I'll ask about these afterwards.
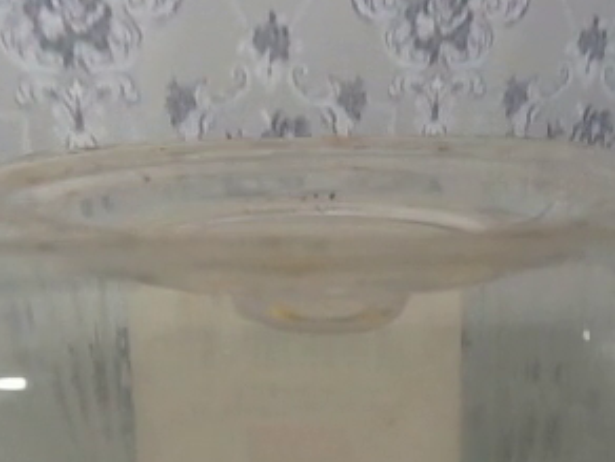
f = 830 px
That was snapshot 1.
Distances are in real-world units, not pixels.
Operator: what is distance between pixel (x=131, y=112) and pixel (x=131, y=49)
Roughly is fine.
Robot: 0.02 meters
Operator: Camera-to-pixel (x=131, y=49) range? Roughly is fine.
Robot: 0.25 meters
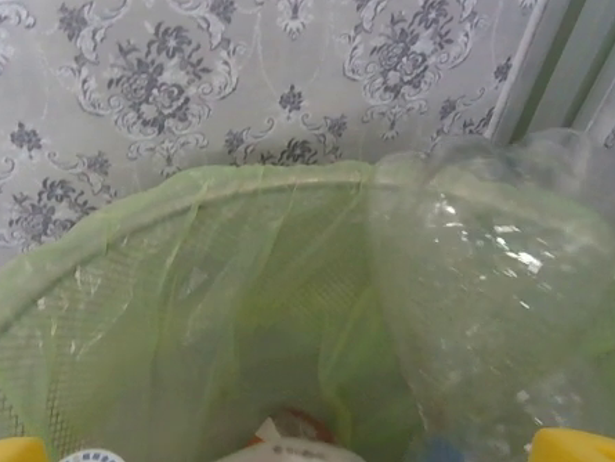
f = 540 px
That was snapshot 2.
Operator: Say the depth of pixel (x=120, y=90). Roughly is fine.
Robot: 0.22 meters
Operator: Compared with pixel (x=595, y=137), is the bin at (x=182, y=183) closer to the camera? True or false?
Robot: true
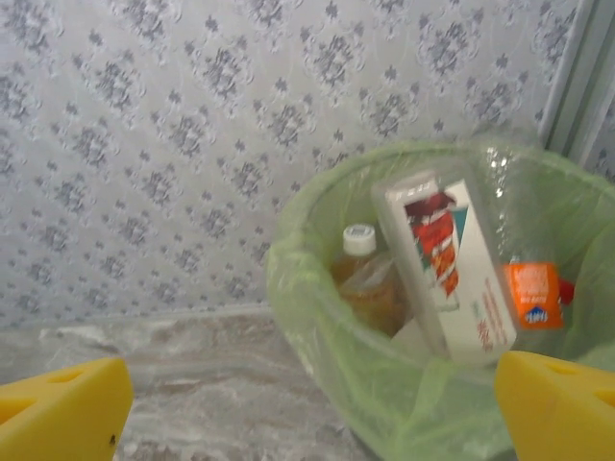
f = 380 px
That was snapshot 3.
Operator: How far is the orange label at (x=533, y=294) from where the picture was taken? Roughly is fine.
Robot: 0.28 meters
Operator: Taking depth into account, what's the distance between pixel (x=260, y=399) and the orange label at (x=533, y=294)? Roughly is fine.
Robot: 0.35 meters
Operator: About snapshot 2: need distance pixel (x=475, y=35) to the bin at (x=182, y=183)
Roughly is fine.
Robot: 0.16 meters
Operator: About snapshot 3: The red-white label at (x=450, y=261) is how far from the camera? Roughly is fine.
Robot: 0.22 meters
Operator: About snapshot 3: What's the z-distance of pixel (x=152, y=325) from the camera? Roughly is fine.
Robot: 0.60 meters
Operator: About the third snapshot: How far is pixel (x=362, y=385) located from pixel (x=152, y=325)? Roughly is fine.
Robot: 0.46 meters
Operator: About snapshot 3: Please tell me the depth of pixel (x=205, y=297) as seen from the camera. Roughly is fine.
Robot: 0.61 meters
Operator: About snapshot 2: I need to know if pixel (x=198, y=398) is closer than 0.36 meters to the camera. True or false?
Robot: true
